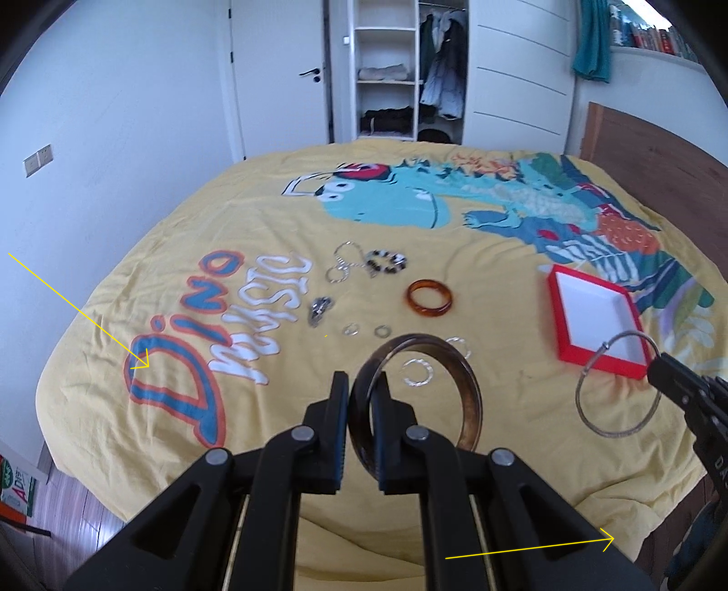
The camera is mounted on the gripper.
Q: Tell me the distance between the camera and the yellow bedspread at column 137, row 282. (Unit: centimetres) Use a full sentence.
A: Relative to the camera, the yellow bedspread at column 137, row 282 sits at a depth of 49.0 centimetres.
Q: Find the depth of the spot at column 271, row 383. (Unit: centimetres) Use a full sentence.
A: The camera's distance to the spot at column 271, row 383 comes out to 32.1 centimetres.
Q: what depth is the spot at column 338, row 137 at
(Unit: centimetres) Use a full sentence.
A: From the lens, the spot at column 338, row 137 is about 185.7 centimetres away.
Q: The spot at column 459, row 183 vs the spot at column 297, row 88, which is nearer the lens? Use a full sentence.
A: Of the spot at column 459, row 183 and the spot at column 297, row 88, nearest the camera position is the spot at column 459, row 183.
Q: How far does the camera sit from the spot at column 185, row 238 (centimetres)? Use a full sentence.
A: Looking through the camera, the spot at column 185, row 238 is about 60.6 centimetres away.
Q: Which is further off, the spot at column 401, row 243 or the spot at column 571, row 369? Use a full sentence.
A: As for the spot at column 401, row 243 and the spot at column 571, row 369, the farther away is the spot at column 401, row 243.
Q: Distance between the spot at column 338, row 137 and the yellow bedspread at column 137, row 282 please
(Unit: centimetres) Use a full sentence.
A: The distance of the spot at column 338, row 137 from the yellow bedspread at column 137, row 282 is about 187.8 centimetres.
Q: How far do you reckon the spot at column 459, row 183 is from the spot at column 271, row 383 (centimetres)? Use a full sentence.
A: As the crow flies, the spot at column 459, row 183 to the spot at column 271, row 383 is 79.8 centimetres.
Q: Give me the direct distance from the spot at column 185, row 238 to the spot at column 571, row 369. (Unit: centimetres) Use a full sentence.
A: A string stretched from the spot at column 185, row 238 to the spot at column 571, row 369 would measure 86.3 centimetres.
